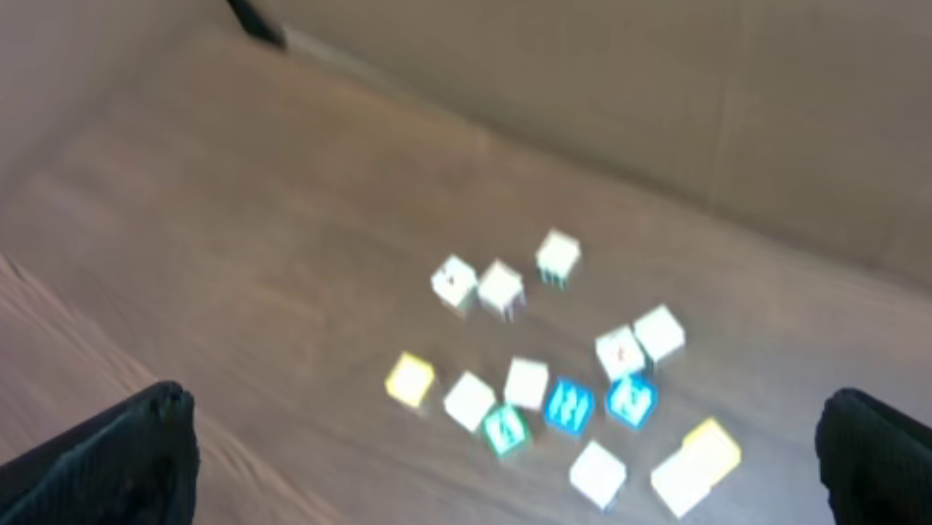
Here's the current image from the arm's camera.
**If this photo were turned upside down, would the pale cube at [473, 397] show up to the left or right of the yellow cube at [708, 439]?**
right

**Suppose the picture is spun 180°: on which side of the yellow cube at [708, 439] does the pale cube at [473, 397] land, left or right?**
right

